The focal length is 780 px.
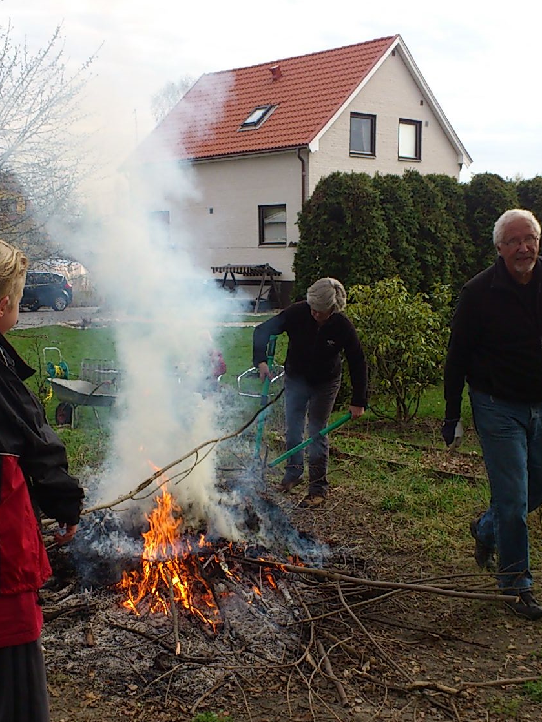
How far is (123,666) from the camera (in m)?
3.82

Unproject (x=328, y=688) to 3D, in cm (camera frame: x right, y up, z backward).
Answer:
(28, -160, -372)

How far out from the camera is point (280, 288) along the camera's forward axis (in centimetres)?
2376

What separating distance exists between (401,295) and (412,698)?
6.66m

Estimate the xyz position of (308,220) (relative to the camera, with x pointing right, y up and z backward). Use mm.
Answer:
(618, 2325, -13151)

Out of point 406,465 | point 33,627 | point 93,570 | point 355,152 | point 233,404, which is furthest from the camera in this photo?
point 355,152

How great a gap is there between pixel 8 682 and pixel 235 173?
22.9 m

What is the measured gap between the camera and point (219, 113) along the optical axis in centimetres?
1906

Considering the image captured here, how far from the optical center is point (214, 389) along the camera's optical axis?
23.7 feet

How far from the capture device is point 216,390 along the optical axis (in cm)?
735

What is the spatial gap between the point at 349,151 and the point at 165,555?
70.9 ft

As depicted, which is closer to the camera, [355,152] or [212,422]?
[212,422]

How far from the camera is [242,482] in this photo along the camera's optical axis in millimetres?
6362

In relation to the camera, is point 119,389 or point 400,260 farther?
point 400,260

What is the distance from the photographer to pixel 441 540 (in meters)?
5.64

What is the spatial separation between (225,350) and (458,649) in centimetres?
1024

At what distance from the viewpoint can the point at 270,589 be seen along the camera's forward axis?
4.59 metres

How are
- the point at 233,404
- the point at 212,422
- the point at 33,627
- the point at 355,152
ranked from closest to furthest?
the point at 33,627 → the point at 212,422 → the point at 233,404 → the point at 355,152

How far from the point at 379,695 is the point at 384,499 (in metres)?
2.97

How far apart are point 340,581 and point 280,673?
35.2 inches

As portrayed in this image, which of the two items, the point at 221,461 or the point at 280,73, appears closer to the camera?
the point at 221,461

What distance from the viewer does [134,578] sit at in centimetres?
460

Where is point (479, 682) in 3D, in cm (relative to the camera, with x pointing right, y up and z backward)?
(101, -157, -375)
